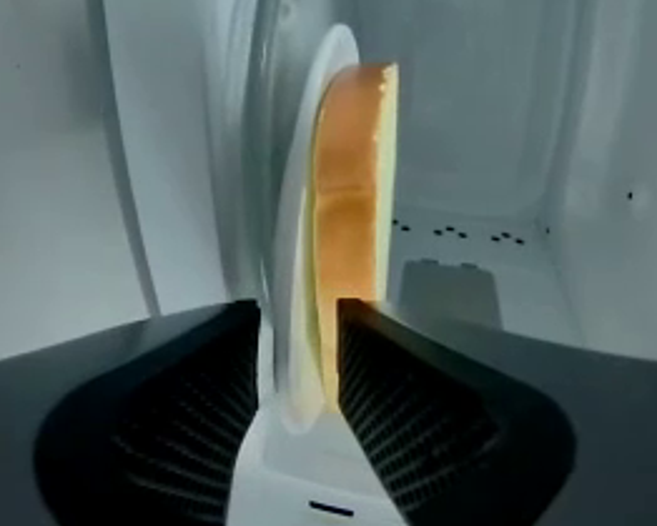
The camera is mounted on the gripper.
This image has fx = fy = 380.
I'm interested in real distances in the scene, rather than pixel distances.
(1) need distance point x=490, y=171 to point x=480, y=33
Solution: 0.129 meters.
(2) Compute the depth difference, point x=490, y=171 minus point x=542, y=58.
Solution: 0.070 meters.
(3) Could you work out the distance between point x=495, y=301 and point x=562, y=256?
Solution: 0.084 meters.
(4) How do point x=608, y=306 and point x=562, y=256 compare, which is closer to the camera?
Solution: Point x=608, y=306.
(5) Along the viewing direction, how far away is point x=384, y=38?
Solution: 0.272 meters.
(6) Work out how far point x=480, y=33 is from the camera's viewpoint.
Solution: 0.266 meters.
